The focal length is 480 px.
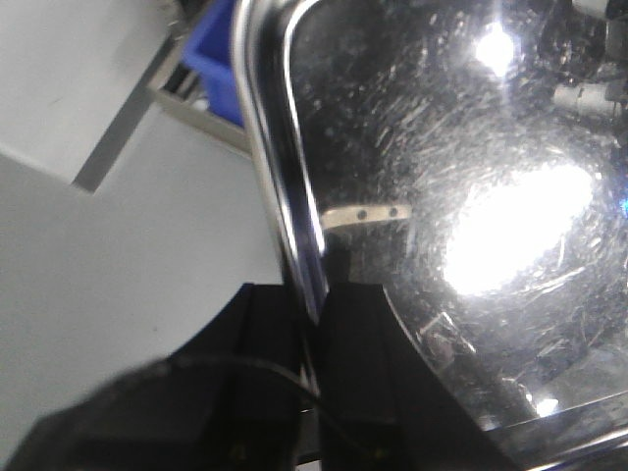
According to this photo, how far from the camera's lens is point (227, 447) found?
2.89 inches

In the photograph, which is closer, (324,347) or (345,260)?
(324,347)

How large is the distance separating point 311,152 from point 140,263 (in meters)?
1.054

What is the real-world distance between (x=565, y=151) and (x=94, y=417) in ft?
0.444

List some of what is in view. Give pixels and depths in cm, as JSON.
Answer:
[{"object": "silver tray", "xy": [471, 147], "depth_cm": 13.5}]

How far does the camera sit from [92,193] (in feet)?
3.723

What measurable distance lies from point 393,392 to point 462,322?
0.256 feet

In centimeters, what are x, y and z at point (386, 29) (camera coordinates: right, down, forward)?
(2.2, -4.9, 13.0)

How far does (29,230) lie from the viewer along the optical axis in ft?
3.666

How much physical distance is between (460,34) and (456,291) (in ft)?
0.239

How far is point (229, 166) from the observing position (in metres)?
1.131

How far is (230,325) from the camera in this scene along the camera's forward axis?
0.097m

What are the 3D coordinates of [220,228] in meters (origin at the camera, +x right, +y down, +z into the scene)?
(-0.192, 0.034, 1.129)

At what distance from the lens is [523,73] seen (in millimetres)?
136

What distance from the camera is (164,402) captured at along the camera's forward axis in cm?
6.8

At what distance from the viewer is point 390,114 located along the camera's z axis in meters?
0.132

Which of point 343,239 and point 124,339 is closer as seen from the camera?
point 343,239

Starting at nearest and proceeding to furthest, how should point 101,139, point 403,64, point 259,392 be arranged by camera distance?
point 259,392
point 403,64
point 101,139
